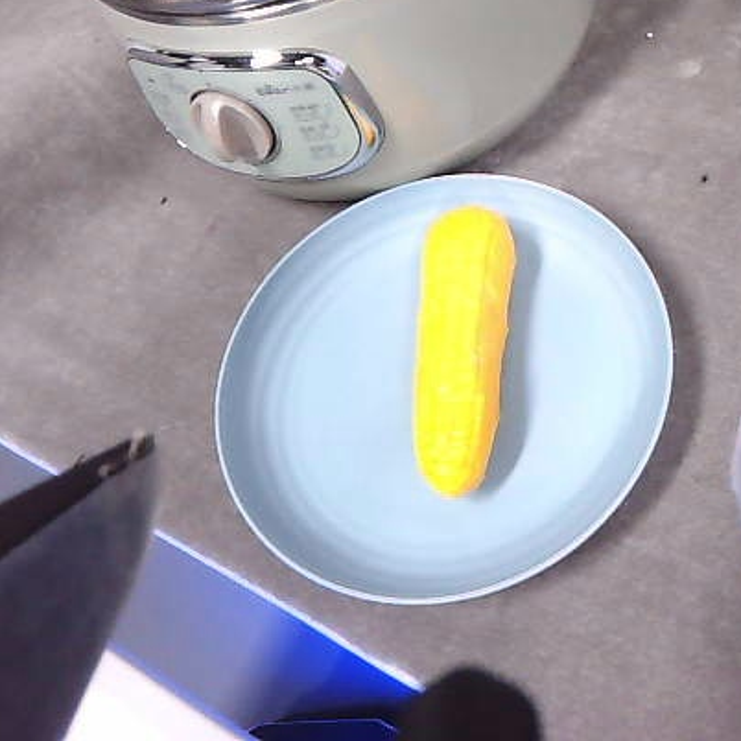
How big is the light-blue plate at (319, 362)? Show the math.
Real size ≈ 20.2 cm
Edges: (278, 554), (609, 223)
Size in pixels = √((609 - 278)² + (554 - 223)²) = 468 px
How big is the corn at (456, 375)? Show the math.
Real size ≈ 13.0 cm
Edges: (444, 492), (474, 207)
Size in pixels = √((474 - 444)² + (492 - 207)²) = 287 px
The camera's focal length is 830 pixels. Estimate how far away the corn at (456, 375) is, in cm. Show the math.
Depth = focal length × real size / size in pixels = 830 × 13.0 / 287 = 37.6 cm
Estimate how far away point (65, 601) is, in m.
0.101
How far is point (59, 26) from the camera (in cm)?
61.5
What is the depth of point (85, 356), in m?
0.443
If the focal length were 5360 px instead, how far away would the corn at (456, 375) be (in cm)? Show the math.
Depth = focal length × real size / size in pixels = 5360 × 13.0 / 287 = 242.8 cm
